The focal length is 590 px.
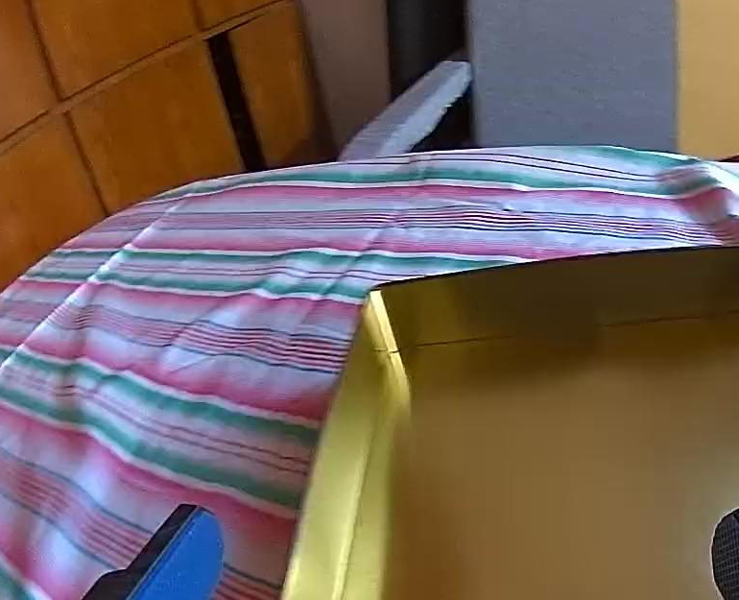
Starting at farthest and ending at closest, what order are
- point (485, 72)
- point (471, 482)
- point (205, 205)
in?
1. point (485, 72)
2. point (205, 205)
3. point (471, 482)

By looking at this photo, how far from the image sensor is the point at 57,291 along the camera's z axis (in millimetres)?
624

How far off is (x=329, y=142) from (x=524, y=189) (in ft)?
3.53

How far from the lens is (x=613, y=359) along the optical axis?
321 millimetres

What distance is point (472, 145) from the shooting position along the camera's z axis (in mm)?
1075

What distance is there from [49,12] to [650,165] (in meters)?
0.88

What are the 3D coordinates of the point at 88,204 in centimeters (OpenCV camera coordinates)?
(-46.6, -16.0, 88.5)

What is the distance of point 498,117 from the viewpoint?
40.48 inches

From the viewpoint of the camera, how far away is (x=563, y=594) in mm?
219

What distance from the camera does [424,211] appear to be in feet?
1.72

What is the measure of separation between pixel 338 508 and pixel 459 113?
36.69 inches

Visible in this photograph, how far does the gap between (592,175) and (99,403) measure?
1.506 ft

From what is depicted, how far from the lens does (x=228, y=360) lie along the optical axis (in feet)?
1.39

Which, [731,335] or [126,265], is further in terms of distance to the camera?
[126,265]

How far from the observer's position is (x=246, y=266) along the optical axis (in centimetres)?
53.8

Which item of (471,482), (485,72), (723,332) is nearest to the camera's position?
(471,482)

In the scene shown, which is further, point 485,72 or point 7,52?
point 485,72

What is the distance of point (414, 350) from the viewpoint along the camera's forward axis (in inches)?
14.65

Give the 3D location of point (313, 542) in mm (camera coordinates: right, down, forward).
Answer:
(-26, 100, 232)

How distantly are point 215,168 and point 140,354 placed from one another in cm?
77.2

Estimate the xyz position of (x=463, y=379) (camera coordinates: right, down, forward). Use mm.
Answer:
(55, 47, 342)

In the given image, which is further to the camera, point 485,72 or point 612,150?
point 485,72

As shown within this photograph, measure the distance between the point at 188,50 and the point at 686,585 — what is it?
3.779 feet
